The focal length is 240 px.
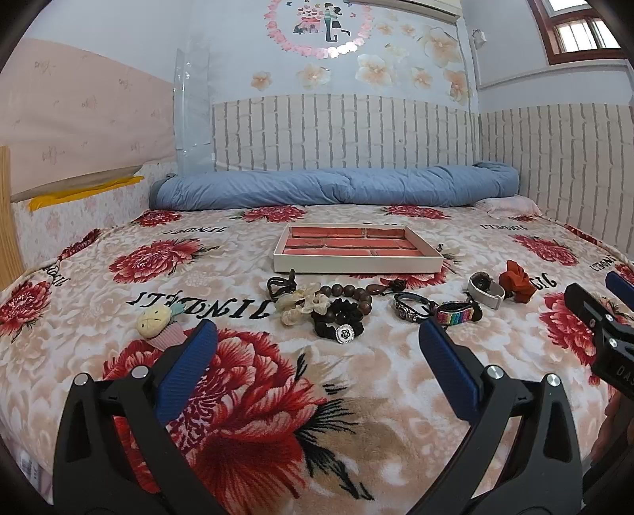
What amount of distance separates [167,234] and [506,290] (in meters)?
0.929

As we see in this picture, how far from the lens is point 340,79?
1.224 m

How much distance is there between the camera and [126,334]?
0.250 meters

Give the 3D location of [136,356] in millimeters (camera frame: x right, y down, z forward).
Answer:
(-217, 125, 215)

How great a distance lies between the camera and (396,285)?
1.263ft

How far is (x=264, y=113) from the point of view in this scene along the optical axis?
4.243 ft

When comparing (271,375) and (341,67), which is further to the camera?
(341,67)

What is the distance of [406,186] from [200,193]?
960 millimetres

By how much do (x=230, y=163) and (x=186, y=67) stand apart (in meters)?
0.788

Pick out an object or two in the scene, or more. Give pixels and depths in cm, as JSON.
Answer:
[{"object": "cream scrunchie", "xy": [301, 305], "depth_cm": 31.3}, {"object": "charm", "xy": [344, 334], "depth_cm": 27.9}, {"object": "pineapple clip", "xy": [159, 325], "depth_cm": 23.8}, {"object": "flowered blanket", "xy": [277, 396], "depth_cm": 19.5}, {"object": "rolled blue duvet", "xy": [337, 190], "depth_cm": 105.4}]

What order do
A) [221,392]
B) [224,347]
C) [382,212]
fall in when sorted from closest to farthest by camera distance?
[221,392] → [224,347] → [382,212]

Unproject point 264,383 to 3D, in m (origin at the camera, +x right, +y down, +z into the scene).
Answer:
(-0.050, 0.127, 0.209)

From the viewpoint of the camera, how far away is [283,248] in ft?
1.789

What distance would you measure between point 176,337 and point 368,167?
4.699 feet

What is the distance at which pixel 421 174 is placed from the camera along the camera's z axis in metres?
1.126

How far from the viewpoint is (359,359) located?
0.245 metres

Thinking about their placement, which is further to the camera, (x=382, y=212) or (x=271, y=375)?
(x=382, y=212)

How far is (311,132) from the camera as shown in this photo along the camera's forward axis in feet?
4.431
